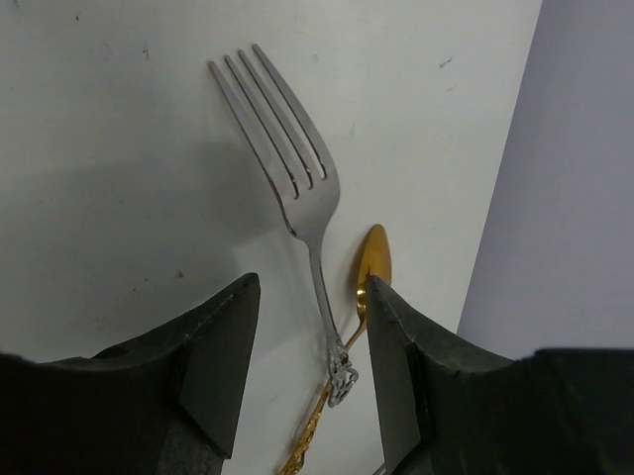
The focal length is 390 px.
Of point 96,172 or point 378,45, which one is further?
point 378,45

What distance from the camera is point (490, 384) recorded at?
4.3cm

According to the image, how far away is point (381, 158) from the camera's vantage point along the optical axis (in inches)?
7.82

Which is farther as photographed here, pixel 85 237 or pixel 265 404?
pixel 265 404

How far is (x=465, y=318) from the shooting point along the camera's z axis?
419 millimetres

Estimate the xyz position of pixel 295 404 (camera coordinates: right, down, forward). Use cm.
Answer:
(-1.7, 9.4, 21.4)

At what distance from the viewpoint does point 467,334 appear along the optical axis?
0.421m

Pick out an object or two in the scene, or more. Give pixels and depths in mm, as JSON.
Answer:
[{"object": "gold spoon bowl", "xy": [374, 259], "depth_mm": 211}, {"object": "silver fork", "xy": [287, 168], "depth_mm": 129}]

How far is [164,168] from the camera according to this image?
0.119 m

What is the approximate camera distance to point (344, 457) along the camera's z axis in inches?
11.18

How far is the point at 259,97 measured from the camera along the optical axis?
5.22 inches

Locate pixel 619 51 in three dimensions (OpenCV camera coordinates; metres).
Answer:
(0.219, -0.136, 0.286)

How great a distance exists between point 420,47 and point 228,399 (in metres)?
0.180

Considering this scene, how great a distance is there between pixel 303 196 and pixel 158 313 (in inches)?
2.53

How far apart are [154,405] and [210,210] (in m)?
0.083

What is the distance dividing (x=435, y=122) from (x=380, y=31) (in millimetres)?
73

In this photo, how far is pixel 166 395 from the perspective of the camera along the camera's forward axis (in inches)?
2.59

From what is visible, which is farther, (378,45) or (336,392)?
(336,392)
